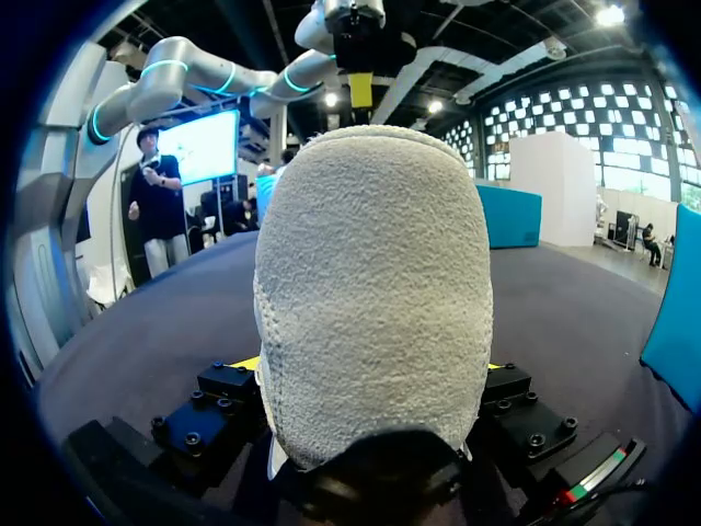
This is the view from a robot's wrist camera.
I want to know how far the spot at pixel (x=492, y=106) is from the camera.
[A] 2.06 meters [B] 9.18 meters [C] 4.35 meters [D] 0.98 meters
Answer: C
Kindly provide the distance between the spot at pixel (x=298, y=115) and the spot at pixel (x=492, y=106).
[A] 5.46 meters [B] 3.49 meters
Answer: A
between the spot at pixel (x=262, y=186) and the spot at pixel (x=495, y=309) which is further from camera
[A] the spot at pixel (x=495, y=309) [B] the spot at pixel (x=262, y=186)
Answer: B
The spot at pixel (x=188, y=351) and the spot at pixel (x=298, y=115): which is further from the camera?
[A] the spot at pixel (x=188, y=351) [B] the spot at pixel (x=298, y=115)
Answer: B
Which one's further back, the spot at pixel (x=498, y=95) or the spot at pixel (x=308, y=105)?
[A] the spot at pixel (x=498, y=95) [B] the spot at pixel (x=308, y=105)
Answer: B
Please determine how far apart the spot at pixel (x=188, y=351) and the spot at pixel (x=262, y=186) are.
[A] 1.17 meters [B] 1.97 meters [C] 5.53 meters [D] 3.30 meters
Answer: D
